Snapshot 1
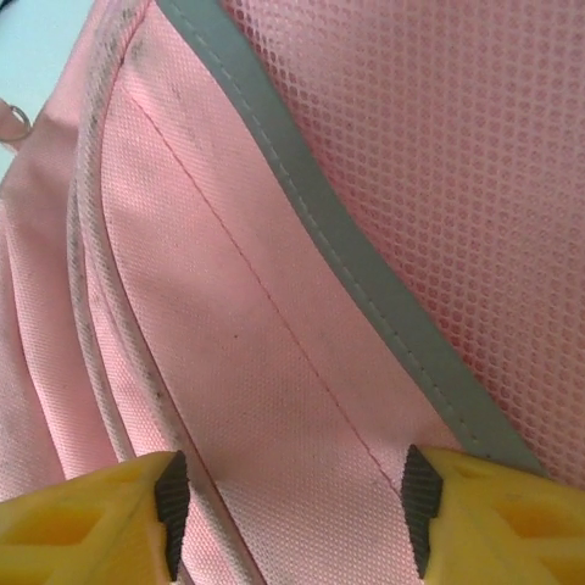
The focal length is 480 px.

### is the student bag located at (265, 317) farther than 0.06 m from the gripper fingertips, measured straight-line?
Nope.

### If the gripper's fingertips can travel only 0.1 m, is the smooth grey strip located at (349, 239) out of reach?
Nope.

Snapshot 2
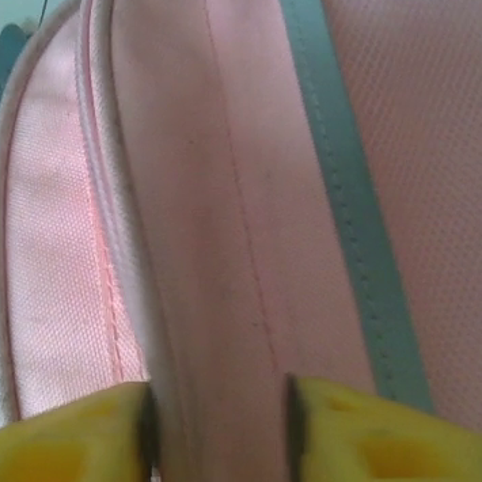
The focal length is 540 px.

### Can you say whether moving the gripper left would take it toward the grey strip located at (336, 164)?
Nope.

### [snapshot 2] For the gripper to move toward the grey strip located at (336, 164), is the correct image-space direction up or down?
Up.

